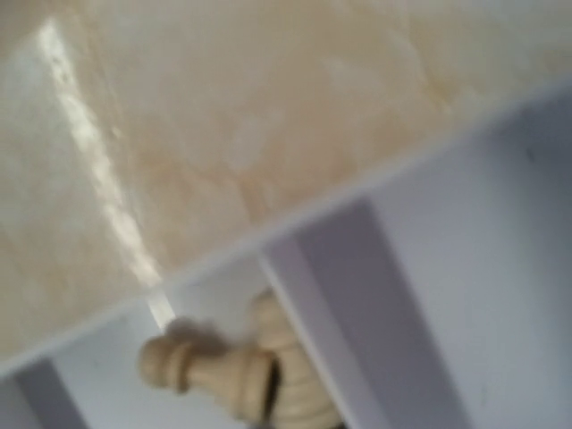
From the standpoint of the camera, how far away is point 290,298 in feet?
0.313

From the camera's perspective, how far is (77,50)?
95 mm

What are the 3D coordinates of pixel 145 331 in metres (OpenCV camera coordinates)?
(-0.031, 0.027, 0.100)

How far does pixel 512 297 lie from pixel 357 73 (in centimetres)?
5.7

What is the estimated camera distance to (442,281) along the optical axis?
94 mm

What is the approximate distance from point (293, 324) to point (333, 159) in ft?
0.119

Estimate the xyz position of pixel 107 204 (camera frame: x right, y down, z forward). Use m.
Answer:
(-0.038, -0.002, 0.097)

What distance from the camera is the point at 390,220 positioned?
0.296 feet

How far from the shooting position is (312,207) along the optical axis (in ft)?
0.301

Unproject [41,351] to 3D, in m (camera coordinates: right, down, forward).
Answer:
(-0.058, 0.033, 0.100)

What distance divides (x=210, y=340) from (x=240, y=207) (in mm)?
33

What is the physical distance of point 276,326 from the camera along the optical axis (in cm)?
9.8

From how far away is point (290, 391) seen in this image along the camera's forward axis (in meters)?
0.099

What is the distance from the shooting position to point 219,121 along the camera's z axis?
0.093 m

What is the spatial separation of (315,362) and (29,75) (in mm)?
93

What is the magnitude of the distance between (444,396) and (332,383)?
0.026 metres

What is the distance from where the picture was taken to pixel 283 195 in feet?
0.303
